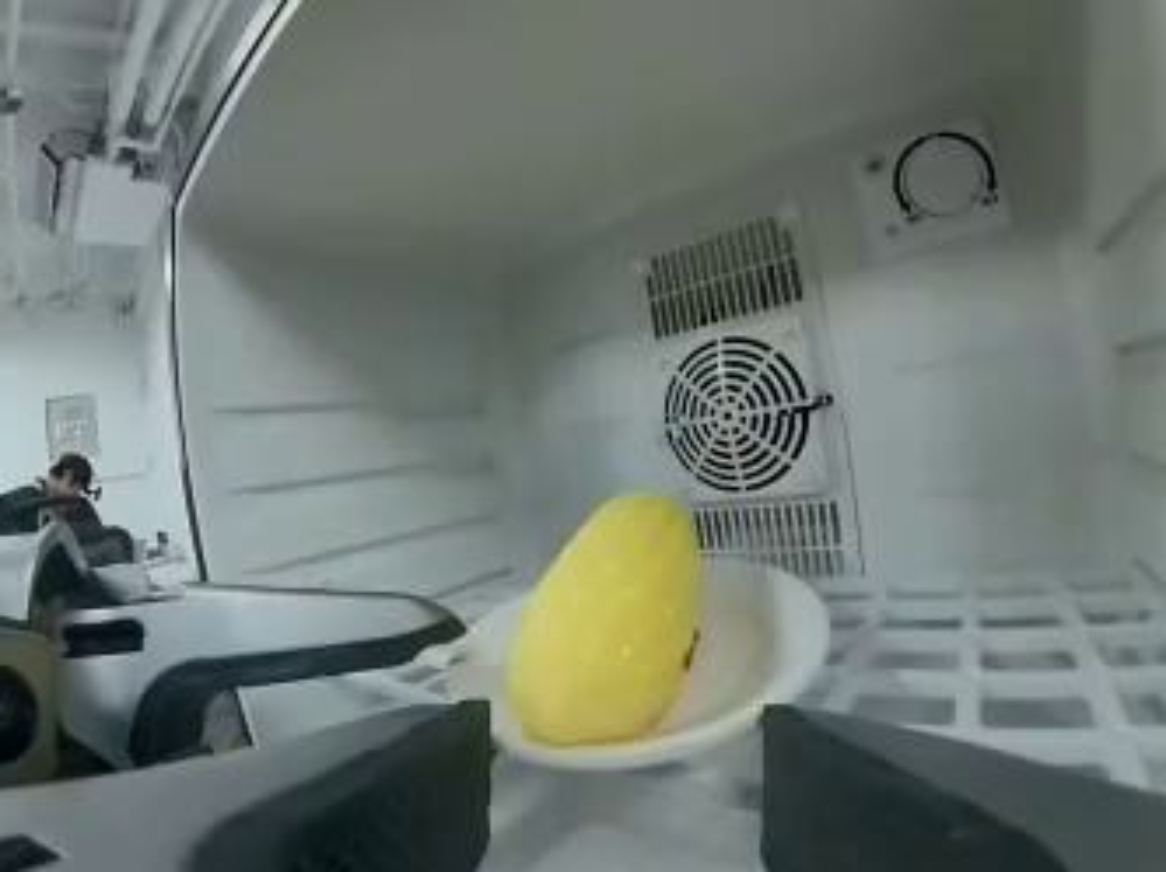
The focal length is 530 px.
is the round fan vent at (740, 407) thinner than 13 centimetres across
Write 1 for yes and 0 for no.
1
What's the z-distance of the round fan vent at (740, 407) from the camera? Measure in cm. Round it. Answer in a sentence.
The round fan vent at (740, 407) appears at a camera distance of 27 centimetres.
